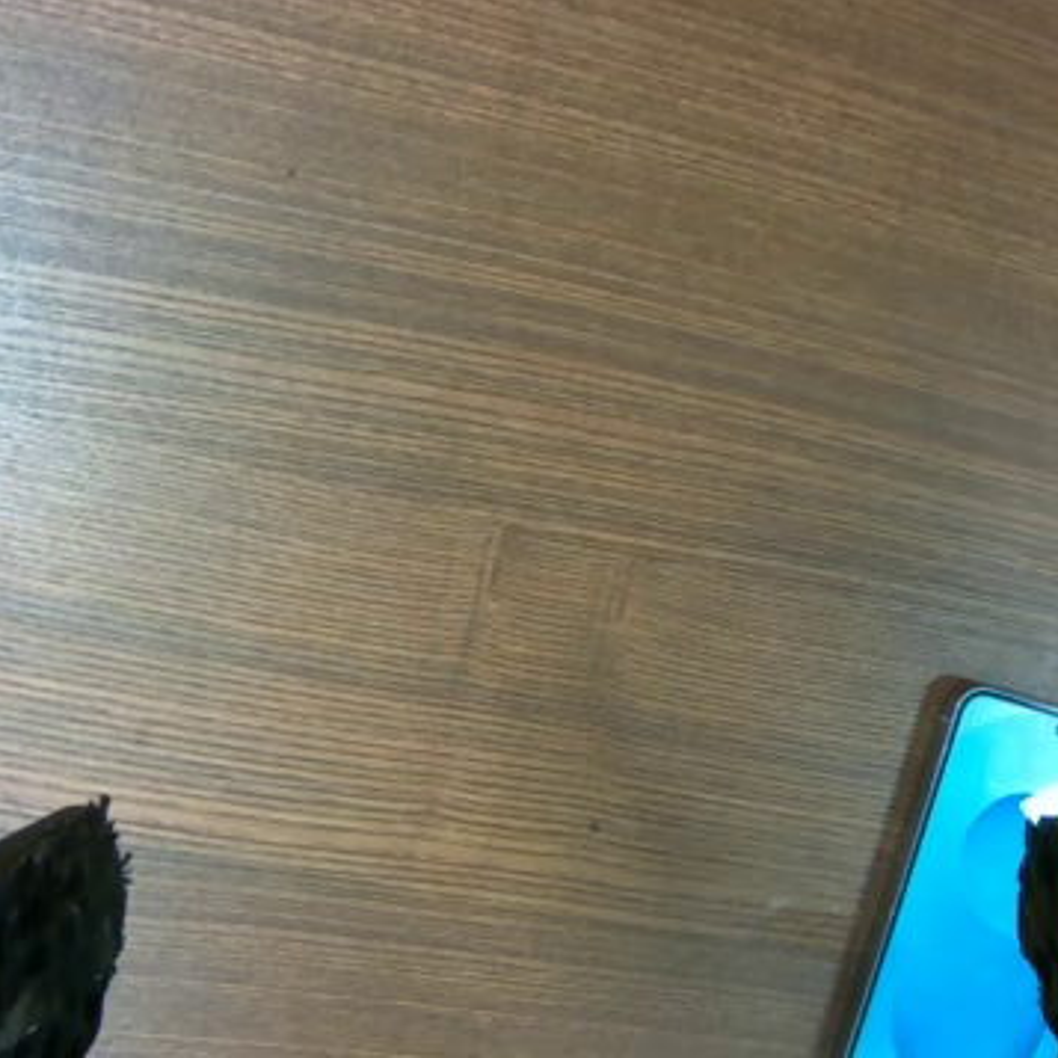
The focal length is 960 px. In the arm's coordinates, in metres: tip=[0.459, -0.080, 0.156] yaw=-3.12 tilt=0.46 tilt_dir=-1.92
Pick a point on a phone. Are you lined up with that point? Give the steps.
Phone: pixel (1032, 763)
Spot straight below the gripper: (474, 636)
Offset right in the picture ≈ 0.166 m
Offset up in the picture ≈ -0.041 m
Picture right, in the arm's axes = (cos(yaw), sin(yaw)) = (cos(-3.12), sin(-3.12)) = (-1.000, -0.022)
Picture up, in the arm's axes = (-sin(yaw), cos(yaw)) = (0.022, -1.000)
Move = offset right × picture right + offset up × picture up = 0.166 × (-1.000, -0.022) + (-0.041) × (0.022, -1.000) = (-0.167, 0.037) m
Goal = tip + move = (0.459, -0.080) + (-0.167, 0.037) = (0.292, -0.043) m
Length of the move = √((-0.167)² + 0.037²) = 0.171 m
Lined up (within 0.02 m)? 0.171 ≥ 0.02, so no
